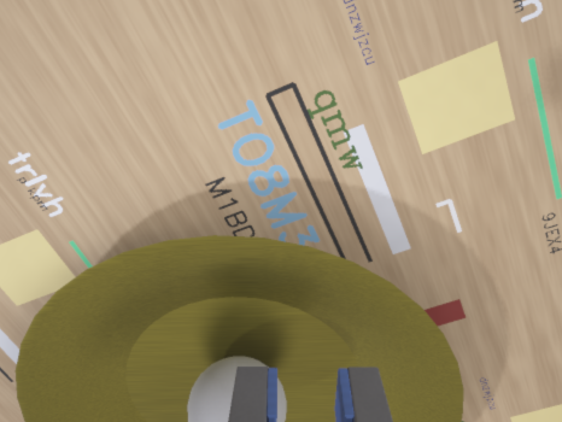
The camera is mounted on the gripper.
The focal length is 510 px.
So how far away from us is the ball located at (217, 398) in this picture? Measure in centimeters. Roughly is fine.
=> 21 centimeters
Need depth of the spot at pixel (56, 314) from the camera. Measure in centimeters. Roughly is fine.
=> 21 centimeters
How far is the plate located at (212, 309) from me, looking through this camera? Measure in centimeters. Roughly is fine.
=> 22 centimeters
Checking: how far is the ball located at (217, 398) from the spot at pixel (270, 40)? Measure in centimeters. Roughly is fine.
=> 14 centimeters
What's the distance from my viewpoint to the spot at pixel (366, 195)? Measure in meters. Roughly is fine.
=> 0.20 meters
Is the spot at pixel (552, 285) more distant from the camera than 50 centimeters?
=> no
